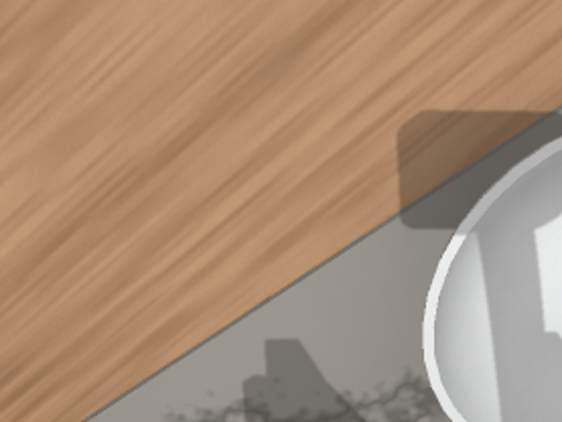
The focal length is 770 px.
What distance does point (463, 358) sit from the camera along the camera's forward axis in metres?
0.220

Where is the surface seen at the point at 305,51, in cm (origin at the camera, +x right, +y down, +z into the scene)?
(0.6, -4.0, 19.8)

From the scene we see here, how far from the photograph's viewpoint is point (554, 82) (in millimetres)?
205

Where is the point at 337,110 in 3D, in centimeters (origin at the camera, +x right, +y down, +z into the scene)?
(1.5, -2.6, 20.4)

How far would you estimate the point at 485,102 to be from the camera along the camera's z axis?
8.12 inches

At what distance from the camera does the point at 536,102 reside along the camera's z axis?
0.207m

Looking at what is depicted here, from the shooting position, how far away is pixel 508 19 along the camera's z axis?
198 mm

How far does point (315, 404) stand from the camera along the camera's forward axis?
0.785ft

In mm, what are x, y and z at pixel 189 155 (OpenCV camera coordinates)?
(-24, -15, 207)

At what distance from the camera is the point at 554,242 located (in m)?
0.217

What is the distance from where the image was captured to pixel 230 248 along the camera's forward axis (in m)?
0.218

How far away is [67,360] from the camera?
0.229 meters
